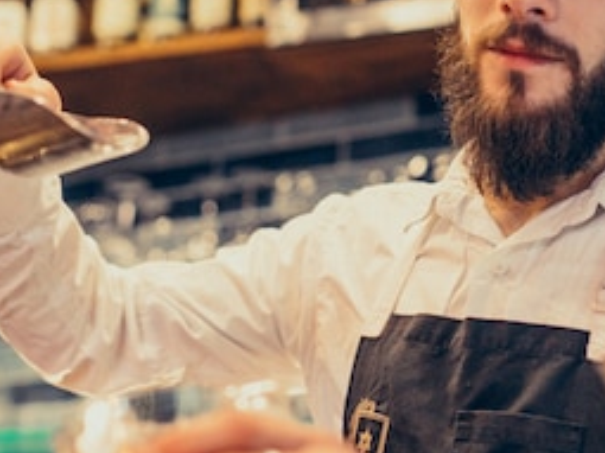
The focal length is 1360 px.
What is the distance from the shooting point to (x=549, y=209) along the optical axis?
1633mm

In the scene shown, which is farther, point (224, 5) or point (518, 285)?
point (224, 5)

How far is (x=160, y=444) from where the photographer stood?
75 cm

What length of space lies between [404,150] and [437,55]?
379 millimetres

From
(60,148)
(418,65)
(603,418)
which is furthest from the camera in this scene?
(418,65)

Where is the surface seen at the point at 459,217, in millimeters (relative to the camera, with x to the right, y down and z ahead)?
(195, -12, 1705)

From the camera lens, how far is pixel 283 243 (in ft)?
6.06

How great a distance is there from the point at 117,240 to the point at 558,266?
1.44 meters

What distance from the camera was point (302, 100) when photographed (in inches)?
110

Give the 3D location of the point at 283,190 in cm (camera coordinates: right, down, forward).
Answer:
(-4, -8, 290)

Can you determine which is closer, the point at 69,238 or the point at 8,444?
the point at 69,238

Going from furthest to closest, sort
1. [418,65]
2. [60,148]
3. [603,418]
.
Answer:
[418,65]
[603,418]
[60,148]

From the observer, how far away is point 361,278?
175cm

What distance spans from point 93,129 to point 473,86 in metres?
0.68

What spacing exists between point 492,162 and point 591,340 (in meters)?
0.30

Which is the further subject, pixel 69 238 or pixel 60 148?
pixel 69 238

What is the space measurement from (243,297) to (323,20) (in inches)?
31.2

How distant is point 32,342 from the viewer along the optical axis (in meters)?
1.61

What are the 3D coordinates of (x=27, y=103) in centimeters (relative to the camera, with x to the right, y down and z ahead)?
(-23, -11, 115)

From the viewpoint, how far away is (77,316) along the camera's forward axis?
1620mm

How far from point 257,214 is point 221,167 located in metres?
0.16

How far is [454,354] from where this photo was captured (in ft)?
5.01

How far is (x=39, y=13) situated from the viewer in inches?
110
